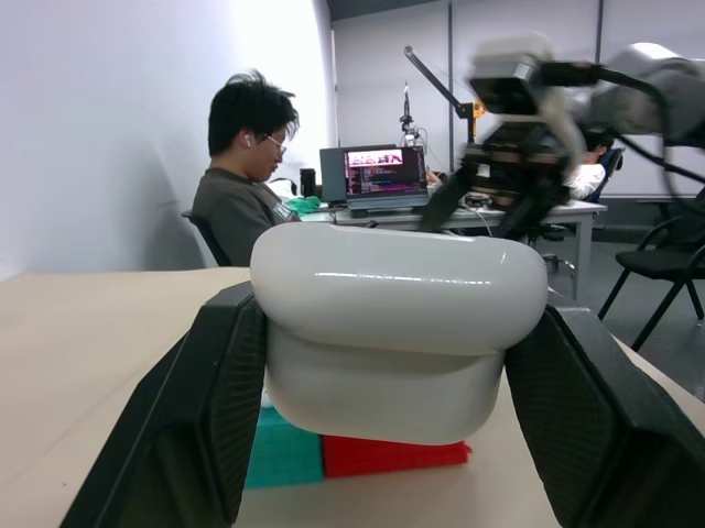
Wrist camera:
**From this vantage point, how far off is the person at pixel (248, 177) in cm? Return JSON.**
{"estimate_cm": 110.1}

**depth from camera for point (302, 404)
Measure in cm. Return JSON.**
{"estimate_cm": 8.9}

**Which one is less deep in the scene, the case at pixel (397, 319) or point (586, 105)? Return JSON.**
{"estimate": "case at pixel (397, 319)"}

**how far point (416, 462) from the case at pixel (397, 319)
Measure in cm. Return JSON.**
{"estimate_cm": 19.1}

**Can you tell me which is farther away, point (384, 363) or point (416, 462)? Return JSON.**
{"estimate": "point (416, 462)"}

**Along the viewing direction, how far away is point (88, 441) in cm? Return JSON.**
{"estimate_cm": 29.5}

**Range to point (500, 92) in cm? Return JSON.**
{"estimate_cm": 28.0}

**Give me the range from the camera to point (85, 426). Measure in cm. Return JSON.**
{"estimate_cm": 31.4}

